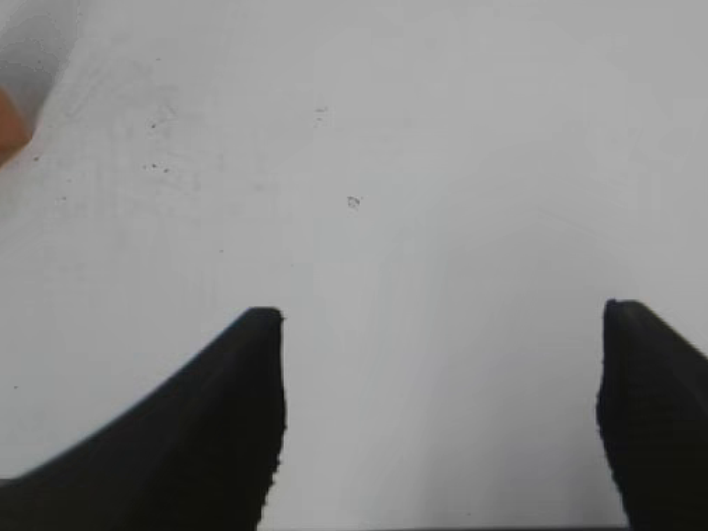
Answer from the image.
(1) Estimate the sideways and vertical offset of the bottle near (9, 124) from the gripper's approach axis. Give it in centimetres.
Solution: 27 centimeters to the left, 6 centimeters down
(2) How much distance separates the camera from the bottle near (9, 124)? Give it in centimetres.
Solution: approximately 44 centimeters
